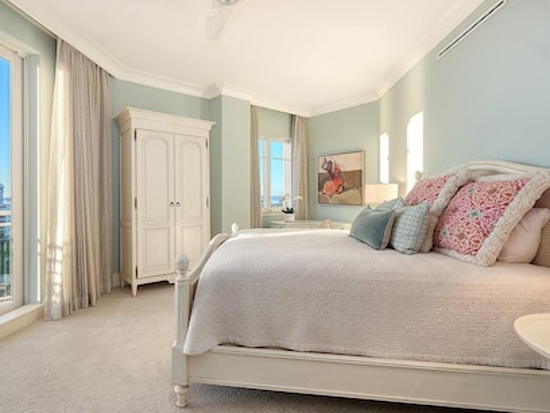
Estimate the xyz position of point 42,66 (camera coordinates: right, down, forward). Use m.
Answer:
(-2.12, -1.27, 2.66)

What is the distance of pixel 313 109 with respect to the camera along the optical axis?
539cm

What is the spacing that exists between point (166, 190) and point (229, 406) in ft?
8.14

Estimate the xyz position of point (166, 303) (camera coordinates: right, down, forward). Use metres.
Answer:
(-1.11, 0.97, 3.15)

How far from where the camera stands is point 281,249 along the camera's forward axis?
1.93 m

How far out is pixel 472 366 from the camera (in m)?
1.56

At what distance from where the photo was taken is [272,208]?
526 centimetres

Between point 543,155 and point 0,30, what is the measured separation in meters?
3.80

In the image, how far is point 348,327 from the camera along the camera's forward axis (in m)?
1.58

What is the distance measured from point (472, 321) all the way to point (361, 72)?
10.5 ft

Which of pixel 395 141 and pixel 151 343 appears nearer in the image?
pixel 151 343

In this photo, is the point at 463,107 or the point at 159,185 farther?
the point at 159,185

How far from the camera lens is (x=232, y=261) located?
1.67 m

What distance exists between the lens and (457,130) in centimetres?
285

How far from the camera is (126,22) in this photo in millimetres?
2629

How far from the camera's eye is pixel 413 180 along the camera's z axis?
3712mm

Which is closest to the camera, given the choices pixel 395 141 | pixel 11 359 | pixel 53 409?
pixel 53 409

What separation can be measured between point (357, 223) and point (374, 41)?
193 cm

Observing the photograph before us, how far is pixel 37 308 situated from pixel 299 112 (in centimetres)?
440

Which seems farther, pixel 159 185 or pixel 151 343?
pixel 159 185

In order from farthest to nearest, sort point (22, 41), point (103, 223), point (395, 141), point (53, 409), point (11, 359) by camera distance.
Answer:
point (395, 141), point (103, 223), point (22, 41), point (11, 359), point (53, 409)

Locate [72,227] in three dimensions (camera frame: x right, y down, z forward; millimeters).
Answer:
(-1891, 194, 2773)

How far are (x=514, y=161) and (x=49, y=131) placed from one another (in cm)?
366
